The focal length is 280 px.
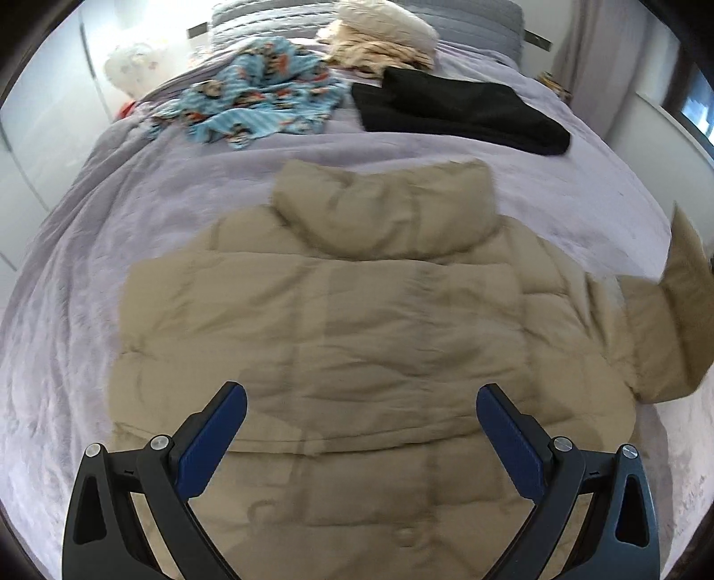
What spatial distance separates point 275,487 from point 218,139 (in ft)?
1.697

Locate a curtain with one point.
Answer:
(599, 58)

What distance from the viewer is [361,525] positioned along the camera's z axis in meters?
0.137

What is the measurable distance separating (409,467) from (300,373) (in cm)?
10.5

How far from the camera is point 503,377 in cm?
18.2

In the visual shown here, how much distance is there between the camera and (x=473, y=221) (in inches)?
9.82

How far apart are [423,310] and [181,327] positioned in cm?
20.1

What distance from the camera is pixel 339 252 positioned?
246 mm

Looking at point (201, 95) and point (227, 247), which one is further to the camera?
point (201, 95)

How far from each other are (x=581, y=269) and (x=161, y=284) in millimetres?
456

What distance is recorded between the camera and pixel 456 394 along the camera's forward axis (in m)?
0.180

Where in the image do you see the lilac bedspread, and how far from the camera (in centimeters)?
[148, 214], 32.6 centimeters

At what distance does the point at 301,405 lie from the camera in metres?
0.177

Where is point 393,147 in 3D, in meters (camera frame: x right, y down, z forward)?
(0.055, -0.215, 0.374)

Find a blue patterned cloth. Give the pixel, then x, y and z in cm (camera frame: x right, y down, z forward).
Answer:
(259,98), at (-20.0, -40.0, 44.4)

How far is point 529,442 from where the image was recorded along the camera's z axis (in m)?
0.061

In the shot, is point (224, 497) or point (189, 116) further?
point (189, 116)

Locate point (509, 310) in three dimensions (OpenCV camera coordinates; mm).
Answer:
(128, 16, 206)

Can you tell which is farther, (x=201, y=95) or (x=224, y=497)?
(x=201, y=95)

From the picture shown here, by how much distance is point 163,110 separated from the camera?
18.77 inches

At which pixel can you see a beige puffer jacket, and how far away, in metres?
(357,322), 0.204 metres

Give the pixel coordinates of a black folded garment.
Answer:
[455, 111]
